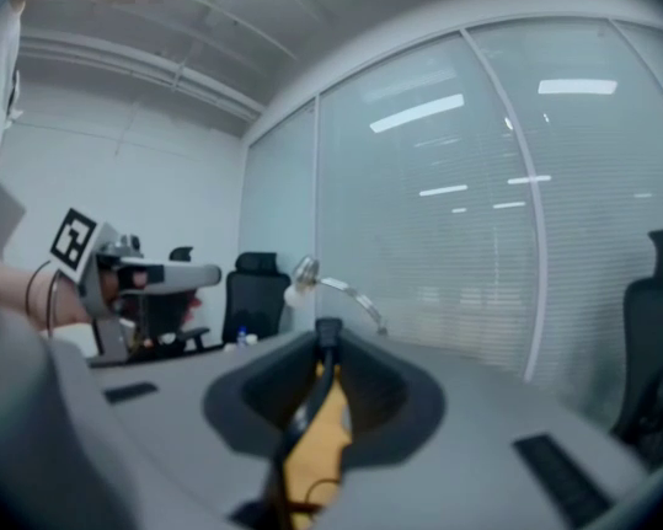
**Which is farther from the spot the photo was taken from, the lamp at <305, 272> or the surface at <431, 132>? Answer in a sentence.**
The surface at <431, 132> is the farther one.

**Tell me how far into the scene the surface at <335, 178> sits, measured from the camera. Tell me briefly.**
Depth: 103.2 cm.

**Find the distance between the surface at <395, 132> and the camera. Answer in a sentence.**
I'd say 77.5 cm.

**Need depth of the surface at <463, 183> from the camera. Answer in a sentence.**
Its depth is about 61.7 cm.

